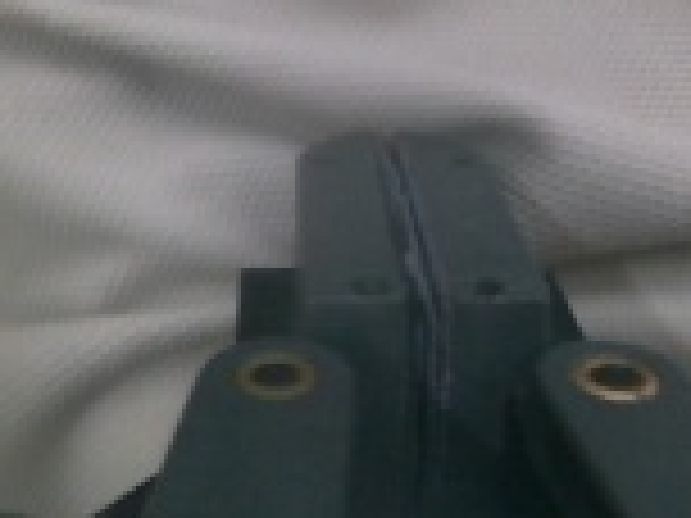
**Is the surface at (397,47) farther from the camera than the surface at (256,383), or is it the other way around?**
The surface at (397,47)

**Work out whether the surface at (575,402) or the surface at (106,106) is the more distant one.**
The surface at (106,106)

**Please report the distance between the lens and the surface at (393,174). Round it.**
9 cm

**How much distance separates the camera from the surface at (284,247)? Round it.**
10 cm

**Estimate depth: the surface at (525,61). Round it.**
10 cm

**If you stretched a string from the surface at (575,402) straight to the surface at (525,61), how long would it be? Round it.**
5 cm

